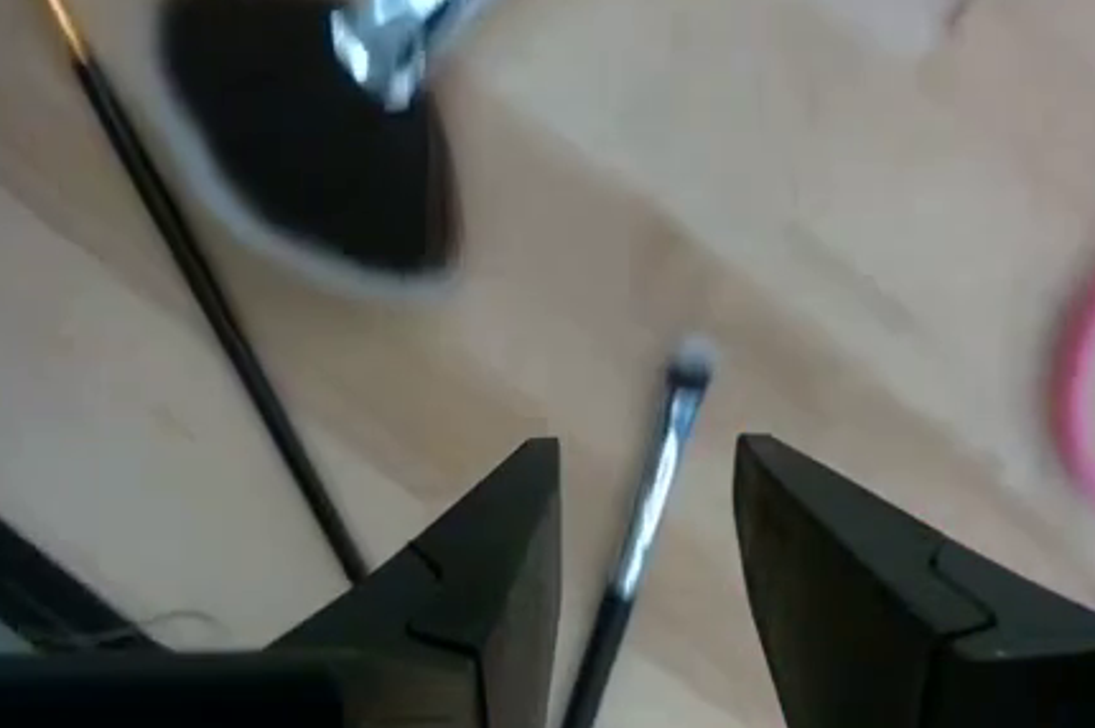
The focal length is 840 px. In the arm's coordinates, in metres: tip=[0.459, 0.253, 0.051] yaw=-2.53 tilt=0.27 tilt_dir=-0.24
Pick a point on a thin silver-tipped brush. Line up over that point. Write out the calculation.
Thin silver-tipped brush: pixel (648, 487)
Where the gripper would land: (695, 382)
Offset right in the image ≈ -0.009 m
Offset up in the image ≈ -0.024 m
Image right, in the arm's axes = (cos(yaw), sin(yaw)) = (cos(-2.53), sin(-2.53)) = (-0.819, -0.574)
Image up, in the arm's axes = (-sin(yaw), cos(yaw)) = (0.574, -0.819)
Move = offset right × image right + offset up × image up = -0.009 × (-0.819, -0.574) + (-0.024) × (0.574, -0.819) = (-0.006, 0.025) m
New position = tip + move = (0.459, 0.253) + (-0.006, 0.025) = (0.453, 0.278) m
Length of the move = √((-0.006)² + 0.025²) = 0.026 m
Lined up to begin with (within 0.02 m)? 0.026 ≥ 0.02, so no
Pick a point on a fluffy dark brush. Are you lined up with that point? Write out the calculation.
Fluffy dark brush: pixel (324, 143)
Where the gripper would land: (695, 382)
Offset right in the image ≈ -0.074 m
Offset up in the image ≈ 0.049 m
Image right, in the arm's axes = (cos(yaw), sin(yaw)) = (cos(-2.53), sin(-2.53)) = (-0.819, -0.574)
Image up, in the arm's axes = (-sin(yaw), cos(yaw)) = (0.574, -0.819)
Move = offset right × image right + offset up × image up = -0.074 × (-0.819, -0.574) + 0.049 × (0.574, -0.819) = (0.089, 0.002) m
New position = tip + move = (0.459, 0.253) + (0.089, 0.002) = (0.548, 0.255) m
Length of the move = √(0.089² + 0.002²) = 0.089 m
Lined up (within 0.02 m)? 0.089 ≥ 0.02, so no
